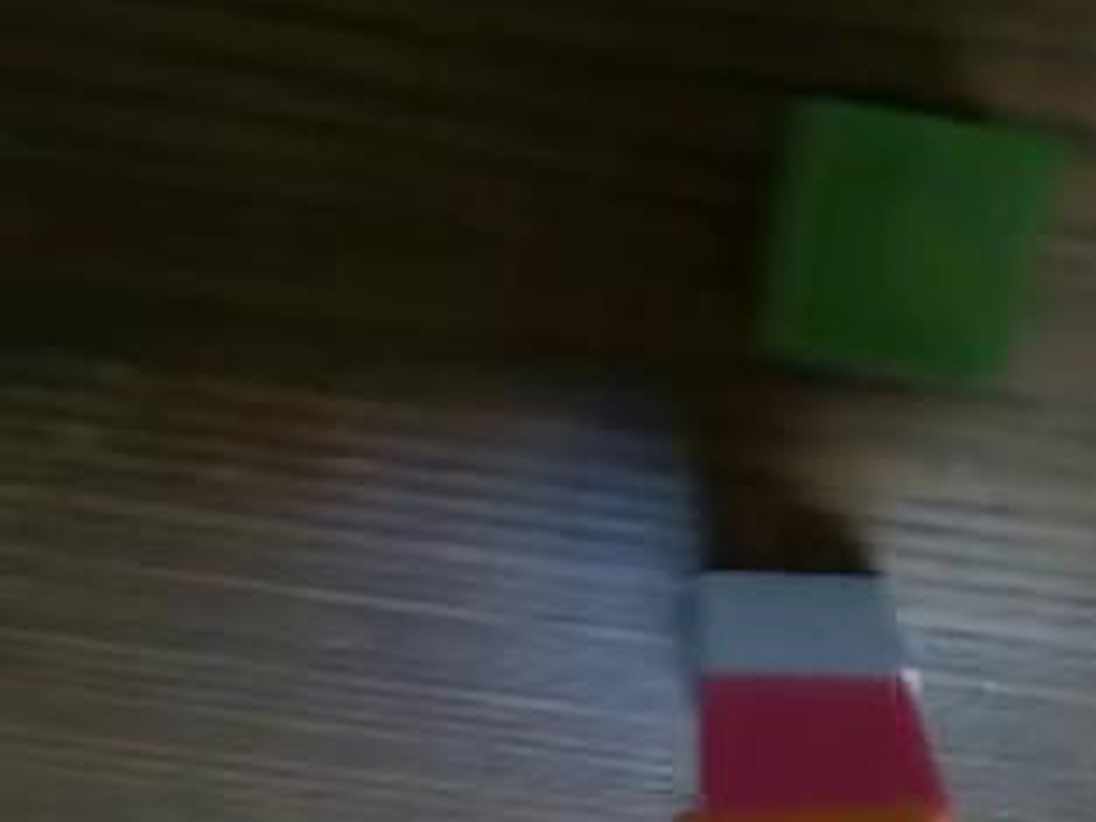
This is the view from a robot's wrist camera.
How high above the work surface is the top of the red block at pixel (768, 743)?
About 49mm.

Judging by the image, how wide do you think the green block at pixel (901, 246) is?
About 27mm.

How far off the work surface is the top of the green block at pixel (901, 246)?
About 26mm.

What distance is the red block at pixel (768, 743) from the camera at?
About 123mm.

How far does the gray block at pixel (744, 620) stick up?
About 25mm.

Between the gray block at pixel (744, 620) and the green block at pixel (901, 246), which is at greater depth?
The gray block.

